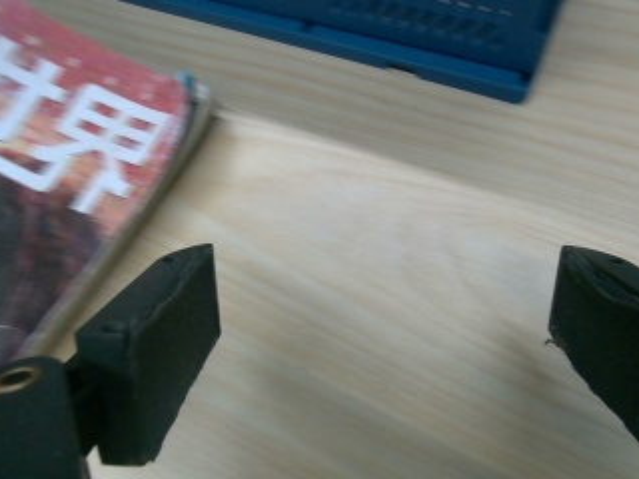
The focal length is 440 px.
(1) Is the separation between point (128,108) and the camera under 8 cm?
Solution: no
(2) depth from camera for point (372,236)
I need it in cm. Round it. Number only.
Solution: 13
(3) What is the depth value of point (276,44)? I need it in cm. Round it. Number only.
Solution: 17
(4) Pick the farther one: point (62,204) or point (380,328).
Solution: point (62,204)
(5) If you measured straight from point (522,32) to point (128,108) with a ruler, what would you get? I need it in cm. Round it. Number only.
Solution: 13
